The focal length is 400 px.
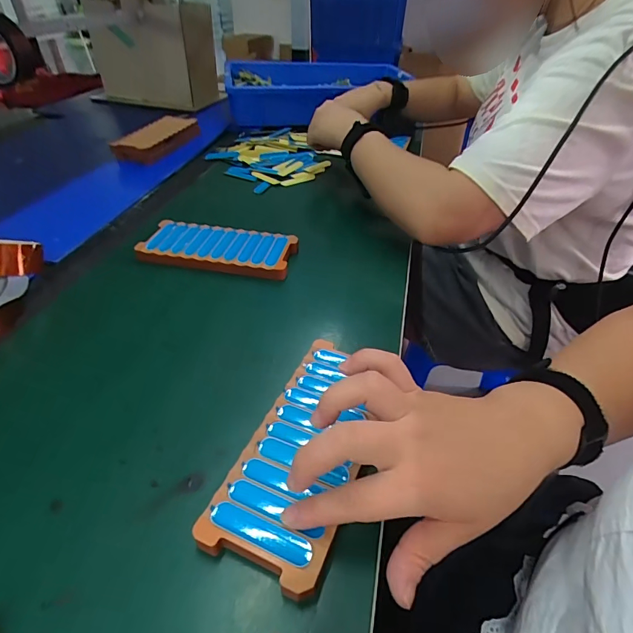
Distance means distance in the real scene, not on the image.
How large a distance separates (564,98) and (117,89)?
1015 millimetres

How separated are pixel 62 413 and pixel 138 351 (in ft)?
0.25

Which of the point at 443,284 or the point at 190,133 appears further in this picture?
the point at 190,133

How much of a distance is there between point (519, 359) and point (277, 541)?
618mm

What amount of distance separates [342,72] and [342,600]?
123.5 centimetres

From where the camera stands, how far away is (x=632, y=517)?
0.629 ft

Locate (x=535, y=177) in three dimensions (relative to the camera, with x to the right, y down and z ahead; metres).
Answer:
(0.222, -0.141, 0.404)

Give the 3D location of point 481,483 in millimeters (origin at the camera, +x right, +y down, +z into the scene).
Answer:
(89, 90, 214)

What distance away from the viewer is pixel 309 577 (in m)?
0.21

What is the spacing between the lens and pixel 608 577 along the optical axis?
7.37 inches

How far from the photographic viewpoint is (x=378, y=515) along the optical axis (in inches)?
8.33

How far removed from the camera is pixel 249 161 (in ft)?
2.24

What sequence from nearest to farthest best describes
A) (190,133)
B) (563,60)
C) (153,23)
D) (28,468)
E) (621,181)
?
(28,468) → (563,60) → (621,181) → (190,133) → (153,23)

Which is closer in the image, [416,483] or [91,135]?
[416,483]

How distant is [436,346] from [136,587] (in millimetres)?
605

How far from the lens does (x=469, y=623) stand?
323 mm

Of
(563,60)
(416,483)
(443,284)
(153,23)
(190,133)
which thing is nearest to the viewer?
(416,483)

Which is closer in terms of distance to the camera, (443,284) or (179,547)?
(179,547)

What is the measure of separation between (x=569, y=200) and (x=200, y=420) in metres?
0.46

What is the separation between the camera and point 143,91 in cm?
97.6

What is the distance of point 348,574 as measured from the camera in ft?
0.76

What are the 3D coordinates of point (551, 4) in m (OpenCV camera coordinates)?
(0.297, -0.395, 0.505)

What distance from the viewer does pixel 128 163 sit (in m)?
0.66
